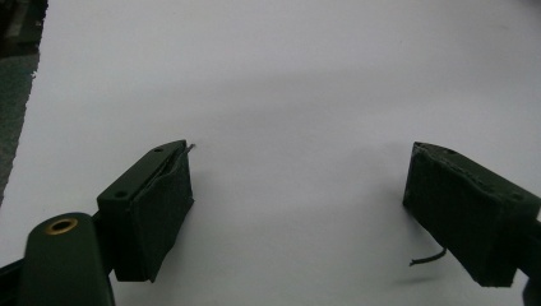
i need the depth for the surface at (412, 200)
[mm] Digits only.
95
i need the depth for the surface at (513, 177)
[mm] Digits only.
104
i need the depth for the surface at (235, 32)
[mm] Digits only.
142
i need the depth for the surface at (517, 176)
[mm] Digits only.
104
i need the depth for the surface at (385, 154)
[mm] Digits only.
111
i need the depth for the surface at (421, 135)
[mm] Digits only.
115
